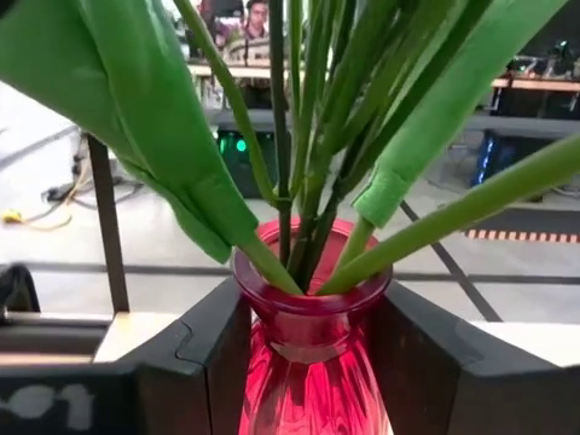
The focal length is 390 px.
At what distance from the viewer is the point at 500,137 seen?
2739mm

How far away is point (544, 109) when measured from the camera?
113.94 inches

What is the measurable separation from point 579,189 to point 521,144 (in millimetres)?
855

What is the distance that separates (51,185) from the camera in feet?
8.833

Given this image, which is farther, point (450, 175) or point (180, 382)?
point (450, 175)

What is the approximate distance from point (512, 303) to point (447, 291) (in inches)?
10.93

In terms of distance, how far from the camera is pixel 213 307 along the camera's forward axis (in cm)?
8.0

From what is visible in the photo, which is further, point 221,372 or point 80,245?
point 80,245

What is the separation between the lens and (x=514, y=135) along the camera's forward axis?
2727 mm

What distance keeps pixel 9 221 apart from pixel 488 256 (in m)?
2.727

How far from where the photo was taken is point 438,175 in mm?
3235

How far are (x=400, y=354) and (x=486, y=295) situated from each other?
1.975 meters

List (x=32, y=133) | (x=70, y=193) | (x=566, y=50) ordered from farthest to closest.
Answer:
(x=32, y=133) > (x=566, y=50) > (x=70, y=193)

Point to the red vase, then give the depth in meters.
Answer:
(311, 351), 0.088 meters

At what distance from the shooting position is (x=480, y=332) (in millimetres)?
70

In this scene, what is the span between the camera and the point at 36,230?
2.154 metres

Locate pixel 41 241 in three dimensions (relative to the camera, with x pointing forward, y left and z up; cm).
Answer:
(205.6, 134.8, -12.8)

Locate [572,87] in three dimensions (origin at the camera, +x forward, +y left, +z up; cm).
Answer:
(274.7, -193.5, 89.2)
